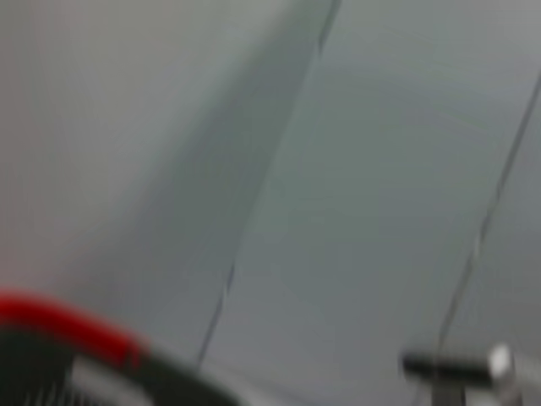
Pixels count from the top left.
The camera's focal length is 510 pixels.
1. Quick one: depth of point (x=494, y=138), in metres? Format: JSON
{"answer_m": 0.867}
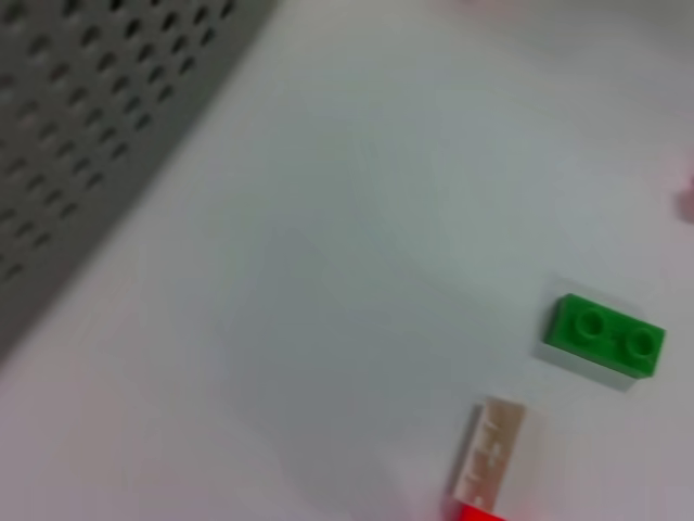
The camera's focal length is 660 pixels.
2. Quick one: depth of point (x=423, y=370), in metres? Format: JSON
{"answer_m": 0.207}
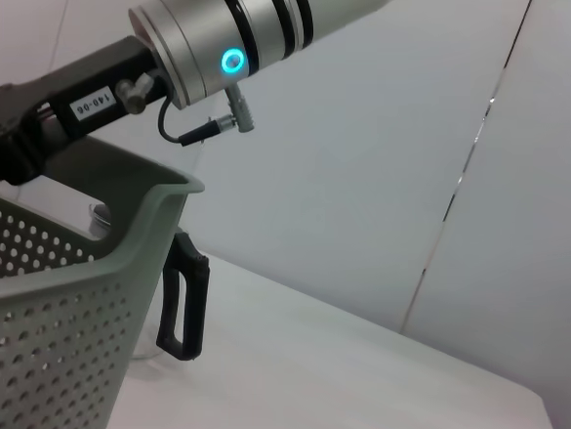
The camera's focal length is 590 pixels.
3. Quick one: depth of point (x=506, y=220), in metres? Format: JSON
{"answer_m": 0.839}
